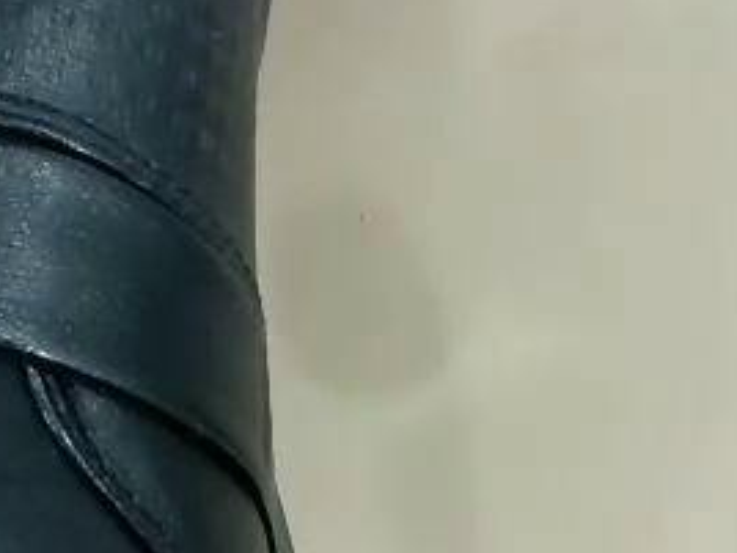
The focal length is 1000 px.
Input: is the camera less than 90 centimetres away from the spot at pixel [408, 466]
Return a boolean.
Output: true
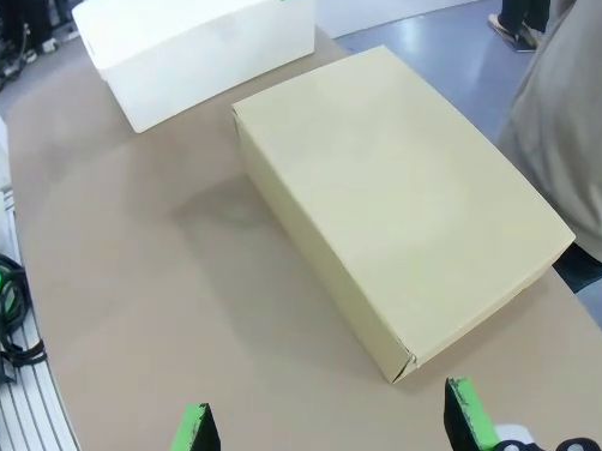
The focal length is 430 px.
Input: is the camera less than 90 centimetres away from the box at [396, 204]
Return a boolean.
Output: true
